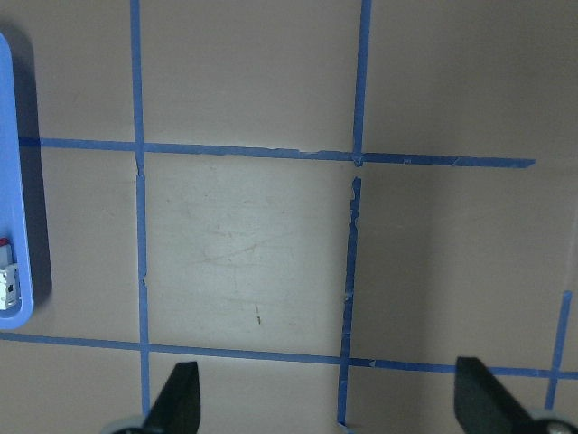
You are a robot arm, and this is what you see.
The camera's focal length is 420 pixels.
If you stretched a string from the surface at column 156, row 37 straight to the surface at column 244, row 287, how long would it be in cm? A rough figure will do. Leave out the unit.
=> 29
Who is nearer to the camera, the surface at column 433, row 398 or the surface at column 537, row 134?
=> surface at column 537, row 134
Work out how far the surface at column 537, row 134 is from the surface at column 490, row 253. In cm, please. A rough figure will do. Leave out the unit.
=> 13
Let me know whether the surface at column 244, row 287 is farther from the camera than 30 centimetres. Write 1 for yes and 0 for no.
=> 1
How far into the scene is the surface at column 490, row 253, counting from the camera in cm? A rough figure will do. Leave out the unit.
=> 46
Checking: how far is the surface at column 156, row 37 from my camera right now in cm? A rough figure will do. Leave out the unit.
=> 44
